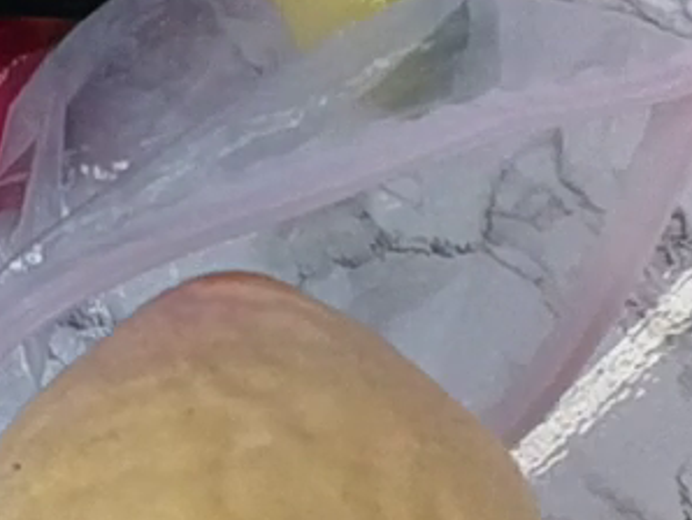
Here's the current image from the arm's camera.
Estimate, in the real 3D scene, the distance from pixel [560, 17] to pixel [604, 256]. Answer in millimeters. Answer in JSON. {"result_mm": 83}
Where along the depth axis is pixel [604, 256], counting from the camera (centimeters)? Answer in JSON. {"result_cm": 23.3}
